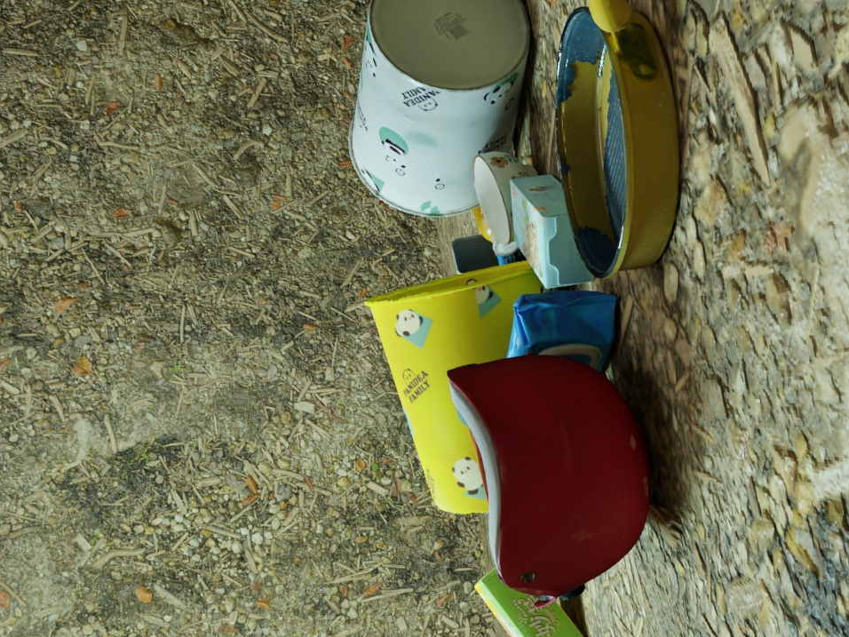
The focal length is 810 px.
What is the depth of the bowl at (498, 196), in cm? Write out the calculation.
Edges: (504, 152), (504, 253)
Actual size ≈ 12.3 cm
Apparent size = 253 − 152 = 101 px
Distance = focal length × actual size / apparent size = 810 × 12.3 / 101 = 98.6 cm
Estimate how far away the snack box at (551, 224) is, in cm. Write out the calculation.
Edges: (526, 176), (564, 286)
Actual size ≈ 12.1 cm
Apparent size = √((564 − 526)² + (286 − 176)²) = 116 px
Distance = focal length × actual size / apparent size = 810 × 12.1 / 116 = 84.5 cm
